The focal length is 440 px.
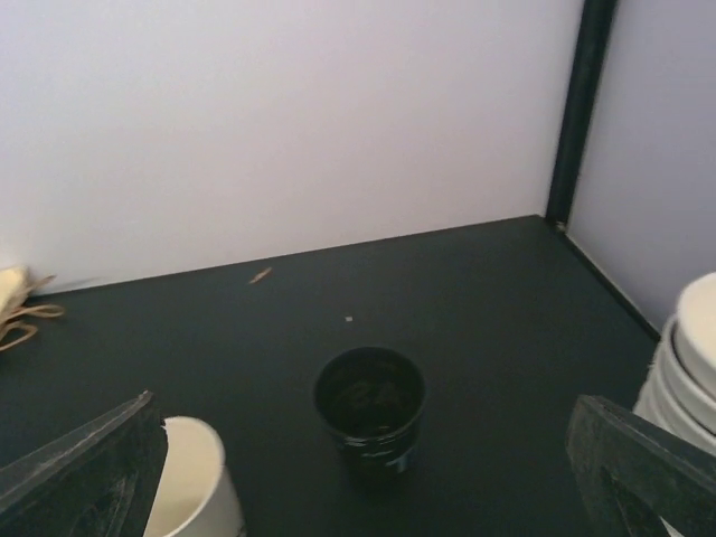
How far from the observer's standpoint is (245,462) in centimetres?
40.0

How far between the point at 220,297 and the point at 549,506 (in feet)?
1.467

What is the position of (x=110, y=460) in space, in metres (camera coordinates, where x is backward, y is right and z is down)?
(-0.075, -0.042, 0.033)

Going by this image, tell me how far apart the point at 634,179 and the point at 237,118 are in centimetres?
48.9

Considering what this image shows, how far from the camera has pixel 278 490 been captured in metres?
0.377

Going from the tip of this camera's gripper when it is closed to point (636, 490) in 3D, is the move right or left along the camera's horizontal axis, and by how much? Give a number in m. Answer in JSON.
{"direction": "right", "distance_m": 0.044}

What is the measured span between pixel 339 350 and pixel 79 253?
16.90 inches

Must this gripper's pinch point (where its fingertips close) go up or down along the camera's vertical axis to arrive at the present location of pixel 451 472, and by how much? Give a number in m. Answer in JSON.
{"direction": "down", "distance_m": 0.140}

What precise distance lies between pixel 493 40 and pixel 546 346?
14.53 inches

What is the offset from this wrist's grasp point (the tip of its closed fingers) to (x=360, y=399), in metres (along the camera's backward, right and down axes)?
(-0.296, 0.004, 0.083)

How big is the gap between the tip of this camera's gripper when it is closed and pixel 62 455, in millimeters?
56

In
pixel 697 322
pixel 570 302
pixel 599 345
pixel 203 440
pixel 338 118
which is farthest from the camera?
pixel 338 118

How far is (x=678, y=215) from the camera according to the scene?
18.00 inches

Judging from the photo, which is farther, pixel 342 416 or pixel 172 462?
pixel 342 416

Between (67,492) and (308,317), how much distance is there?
479 mm

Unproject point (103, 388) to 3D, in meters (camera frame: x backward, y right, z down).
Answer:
(-0.489, -0.282, 0.134)

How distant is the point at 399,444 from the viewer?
315mm

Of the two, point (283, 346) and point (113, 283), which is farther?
point (113, 283)

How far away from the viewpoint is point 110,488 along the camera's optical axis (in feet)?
0.250

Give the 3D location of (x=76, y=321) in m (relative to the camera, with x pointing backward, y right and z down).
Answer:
(-0.591, -0.377, 0.070)

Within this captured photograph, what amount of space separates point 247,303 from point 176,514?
0.290 metres

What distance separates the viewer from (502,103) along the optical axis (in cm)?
58.0

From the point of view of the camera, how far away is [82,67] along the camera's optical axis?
494 millimetres

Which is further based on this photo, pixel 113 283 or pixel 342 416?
pixel 113 283

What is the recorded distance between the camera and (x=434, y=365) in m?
0.464

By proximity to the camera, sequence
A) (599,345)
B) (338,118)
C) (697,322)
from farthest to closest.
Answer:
1. (338,118)
2. (599,345)
3. (697,322)

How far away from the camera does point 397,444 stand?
1.026ft
